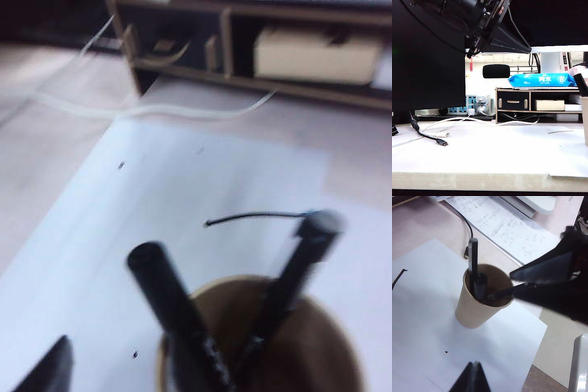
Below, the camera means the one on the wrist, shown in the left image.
- Find the depth of the marker at 173,305. Answer in millimetres.
- 135 mm
- Please say distance from gripper finger tip until the slimmer black pen at 295,265. Answer in millimetres.
- 74 mm
- Measured only along the gripper's pointing direction, how far away from the fingertips is the paper cup at 316,326? Answer in millimetres.
- 42 mm
- The paper cup at 316,326 right of the gripper? Answer yes or no.
- Yes
